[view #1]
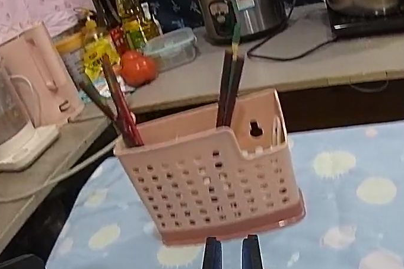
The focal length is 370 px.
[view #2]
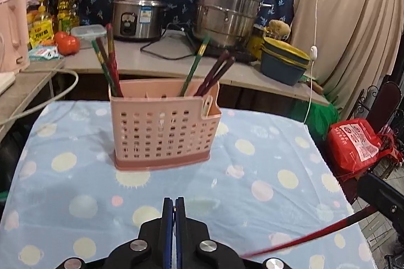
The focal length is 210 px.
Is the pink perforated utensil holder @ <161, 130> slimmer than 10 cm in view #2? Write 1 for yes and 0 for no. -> 0
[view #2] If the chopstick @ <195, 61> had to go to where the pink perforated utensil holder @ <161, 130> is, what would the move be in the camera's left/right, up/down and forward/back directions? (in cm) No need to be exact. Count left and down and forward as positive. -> +6, +12, +0
